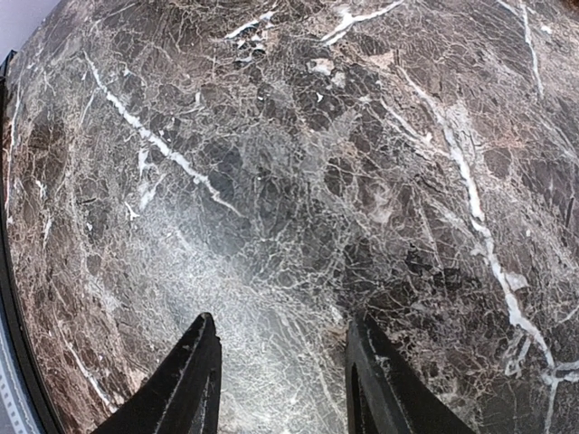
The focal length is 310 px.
(1) Farther one, point x=445, y=288 or point x=135, y=81?
Solution: point x=135, y=81
(2) Along the viewing direction, how far away is point x=367, y=40 (mm)? Number only.
Solution: 161
(3) Distance, point x=204, y=26 to point x=67, y=166 (mm)? Number only.
Solution: 164
(4) How far are point x=367, y=40 and point x=263, y=307 from each other (mm)? Number only.
Solution: 164
(5) point x=497, y=27 or point x=67, y=166 nearer to camera
Solution: point x=497, y=27
(6) Verify: point x=263, y=307 has smaller depth from the camera than point x=204, y=26.
Solution: yes
